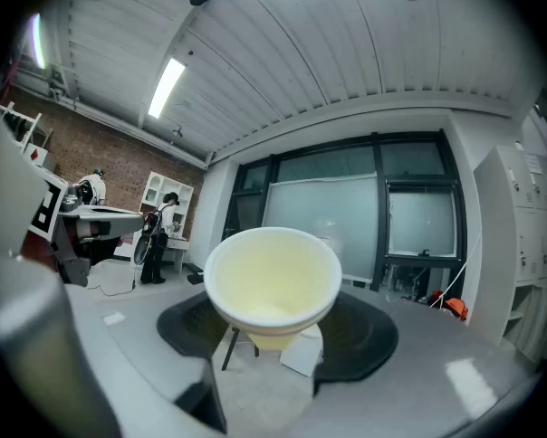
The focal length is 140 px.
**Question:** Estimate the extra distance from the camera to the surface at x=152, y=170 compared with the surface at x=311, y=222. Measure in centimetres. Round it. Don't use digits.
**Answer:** fifty-four centimetres

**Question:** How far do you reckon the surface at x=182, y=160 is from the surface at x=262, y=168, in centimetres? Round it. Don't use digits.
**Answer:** one hundred ninety-nine centimetres

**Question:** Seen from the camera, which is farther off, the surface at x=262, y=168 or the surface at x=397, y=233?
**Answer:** the surface at x=262, y=168

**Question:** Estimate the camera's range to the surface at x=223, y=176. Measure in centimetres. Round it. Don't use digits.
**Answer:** two hundred sixty-six centimetres

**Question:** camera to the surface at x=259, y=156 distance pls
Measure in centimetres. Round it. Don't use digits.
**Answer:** two hundred forty-six centimetres

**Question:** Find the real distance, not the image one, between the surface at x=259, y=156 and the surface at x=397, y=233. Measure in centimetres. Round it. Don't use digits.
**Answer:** two hundred forty-six centimetres

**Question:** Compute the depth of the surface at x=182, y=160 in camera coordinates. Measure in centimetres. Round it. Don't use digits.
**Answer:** two hundred seventy-four centimetres

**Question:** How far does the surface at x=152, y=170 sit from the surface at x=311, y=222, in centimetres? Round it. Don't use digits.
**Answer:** three hundred thirty-one centimetres

